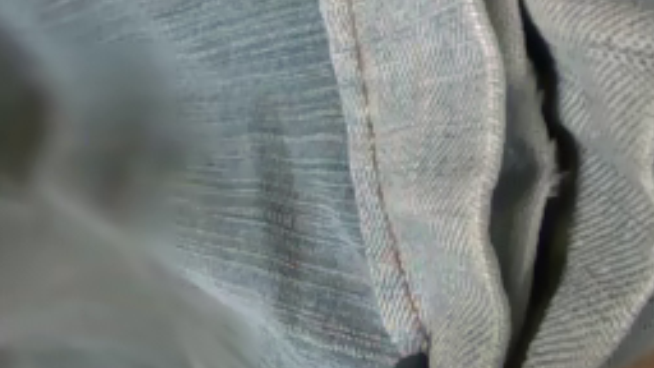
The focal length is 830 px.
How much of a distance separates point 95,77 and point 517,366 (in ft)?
0.65

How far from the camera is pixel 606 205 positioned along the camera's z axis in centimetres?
8.6

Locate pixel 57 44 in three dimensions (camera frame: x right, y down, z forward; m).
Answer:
(-0.076, -0.041, 0.258)

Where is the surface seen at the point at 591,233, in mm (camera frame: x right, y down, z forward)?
(28, 6, 87)

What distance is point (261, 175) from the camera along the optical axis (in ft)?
0.79

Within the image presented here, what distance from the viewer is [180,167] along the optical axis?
0.26 m

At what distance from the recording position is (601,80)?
8.3 cm

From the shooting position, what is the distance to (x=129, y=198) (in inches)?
10.52

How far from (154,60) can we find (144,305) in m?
0.08

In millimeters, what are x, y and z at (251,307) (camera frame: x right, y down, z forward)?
(-20, 35, 254)

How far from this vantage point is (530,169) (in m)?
0.09

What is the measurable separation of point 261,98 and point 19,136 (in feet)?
0.28

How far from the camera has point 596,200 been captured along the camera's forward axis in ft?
0.28

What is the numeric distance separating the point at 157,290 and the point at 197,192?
38 millimetres

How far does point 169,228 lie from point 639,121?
198 mm

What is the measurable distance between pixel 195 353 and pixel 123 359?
0.095 ft

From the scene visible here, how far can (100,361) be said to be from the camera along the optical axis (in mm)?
294

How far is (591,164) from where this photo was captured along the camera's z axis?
0.09 meters
